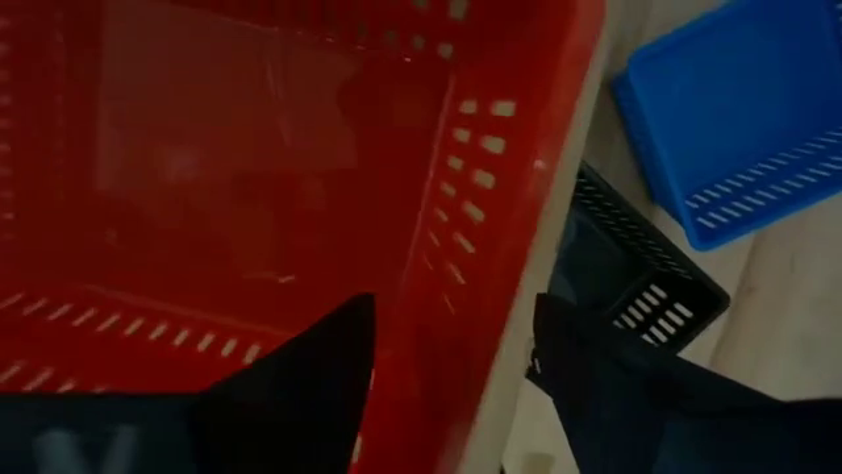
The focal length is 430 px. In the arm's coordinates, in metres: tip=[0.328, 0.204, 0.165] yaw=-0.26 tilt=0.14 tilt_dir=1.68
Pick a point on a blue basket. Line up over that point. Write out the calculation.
Blue basket: at (729, 90)
Where the gripper would land: (457, 248)
Gap right in the image ≈ 0.168 m
Gap up in the image ≈ 0.075 m
Image right, in the arm's axes = (cos(yaw), sin(yaw)) = (cos(-0.26), sin(-0.26)) = (0.966, -0.257)
Image up, in the arm's axes = (-sin(yaw), cos(yaw)) = (0.257, 0.966)
Move = gap right * image right + gap up * image up = 0.168 * (0.966, -0.257) + 0.075 * (0.257, 0.966) = (0.182, 0.029) m
Goal = tip + move = (0.328, 0.204) + (0.182, 0.029) = (0.510, 0.233) m
Length of the move = sqrt(0.182^2 + 0.029^2) = 0.184 m
Lined up to begin with (within 0.02 m)? 0.184 >= 0.02, so no
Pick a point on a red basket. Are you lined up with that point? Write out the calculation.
Red basket: at (276, 156)
Where the gripper would land: (457, 248)
Gap right in the image ≈ -0.073 m
Gap up in the image ≈ 0.040 m
Image right, in the arm's axes = (cos(yaw), sin(yaw)) = (cos(-0.26), sin(-0.26)) = (0.966, -0.257)
Image up, in the arm's axes = (-sin(yaw), cos(yaw)) = (0.257, 0.966)
Move = gap right * image right + gap up * image up = -0.073 * (0.966, -0.257) + 0.040 * (0.257, 0.966) = (-0.060, 0.057) m
Goal = tip + move = (0.328, 0.204) + (-0.060, 0.057) = (0.268, 0.261) m
Length of the move = sqrt((-0.060)^2 + 0.057^2) = 0.083 m
Lined up (within 0.02 m)? 0.083 >= 0.02, so no
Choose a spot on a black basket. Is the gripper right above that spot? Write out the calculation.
Black basket: at (626, 277)
Where the gripper would land: (457, 248)
Gap right in the image ≈ 0.119 m
Gap up in the image ≈ -0.046 m
Image right, in the arm's axes = (cos(yaw), sin(yaw)) = (cos(-0.26), sin(-0.26)) = (0.966, -0.257)
Image up, in the arm's axes = (-sin(yaw), cos(yaw)) = (0.257, 0.966)
Move = gap right * image right + gap up * image up = 0.119 * (0.966, -0.257) + (-0.046) * (0.257, 0.966) = (0.103, -0.075) m
Goal = tip + move = (0.328, 0.204) + (0.103, -0.075) = (0.431, 0.129) m
Length of the move = sqrt(0.103^2 + (-0.075)^2) = 0.127 m
Lined up (within 0.02 m)? 0.127 >= 0.02, so no
